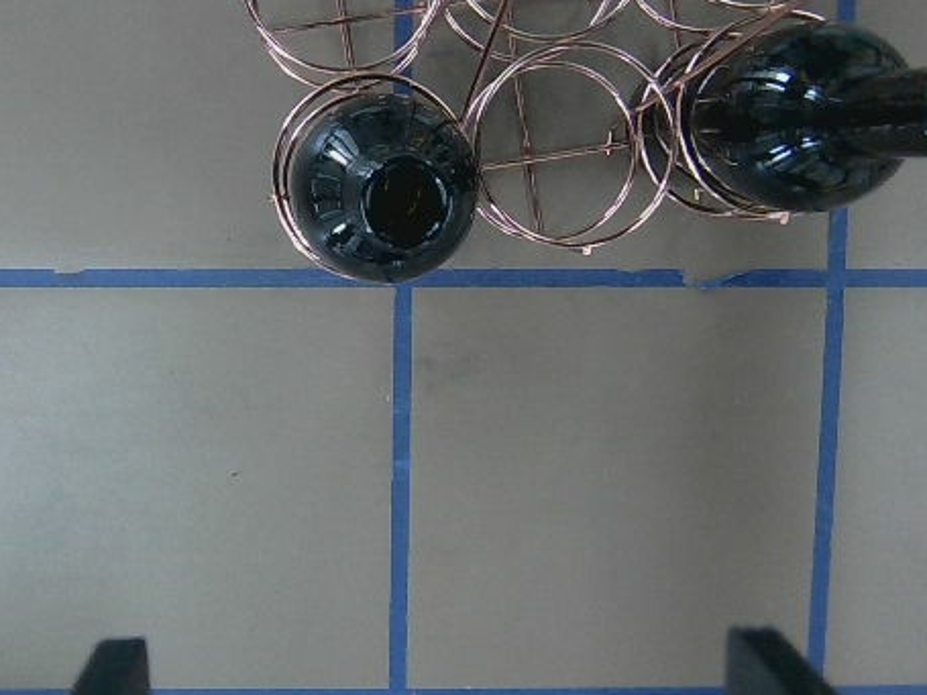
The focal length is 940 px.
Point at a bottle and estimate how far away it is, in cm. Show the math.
Pixel: (801, 121)
Endpoints: (844, 27), (844, 202)
Size in pixels = 202 - 27 = 175 px
Real size: about 6.4 cm
Distance = focal length * real size / size in pixels = 940 * 6.4 / 175 = 34.4 cm
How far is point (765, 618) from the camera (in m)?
0.53
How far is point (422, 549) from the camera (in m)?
0.52
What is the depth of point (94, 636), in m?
0.53
